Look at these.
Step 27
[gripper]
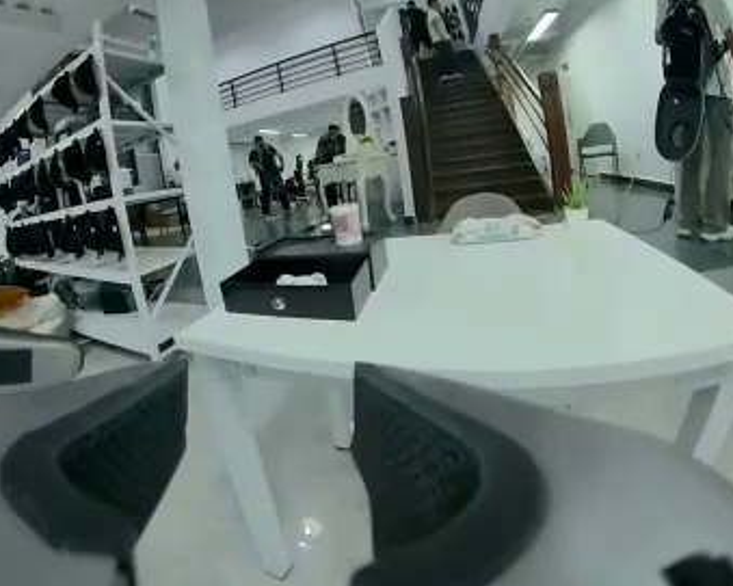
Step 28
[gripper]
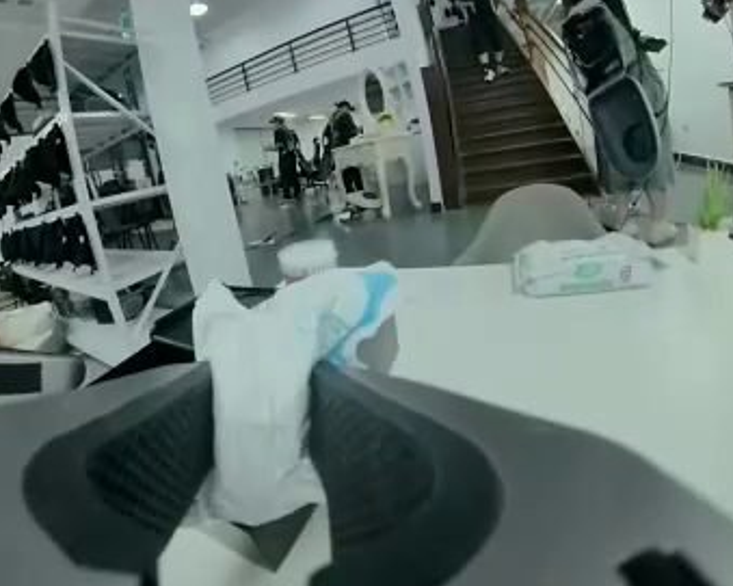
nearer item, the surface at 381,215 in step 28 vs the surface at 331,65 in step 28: The surface at 381,215 in step 28
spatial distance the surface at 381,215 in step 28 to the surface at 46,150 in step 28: 292.9 centimeters
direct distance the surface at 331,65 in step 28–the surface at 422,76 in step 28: 460.4 centimeters
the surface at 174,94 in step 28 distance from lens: 119.1 centimeters
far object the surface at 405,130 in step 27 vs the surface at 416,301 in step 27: The surface at 405,130 in step 27
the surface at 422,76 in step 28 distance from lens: 254.6 centimeters
